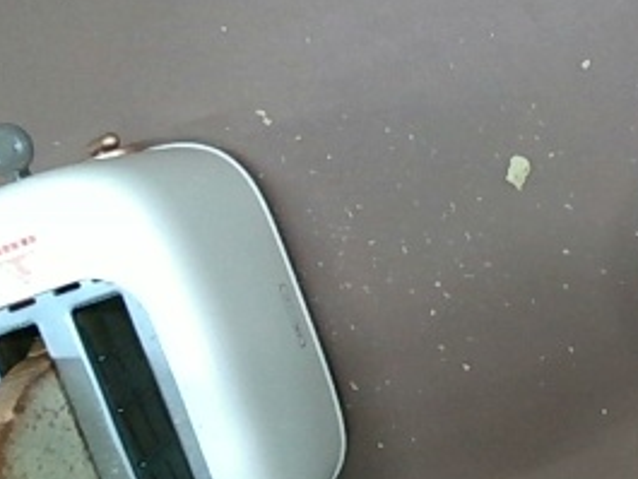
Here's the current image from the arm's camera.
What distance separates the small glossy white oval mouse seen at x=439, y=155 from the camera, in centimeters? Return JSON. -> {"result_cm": null}
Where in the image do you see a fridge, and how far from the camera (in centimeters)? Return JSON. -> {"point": null, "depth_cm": null}
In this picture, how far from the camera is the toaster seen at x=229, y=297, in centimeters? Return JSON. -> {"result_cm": 45.8}
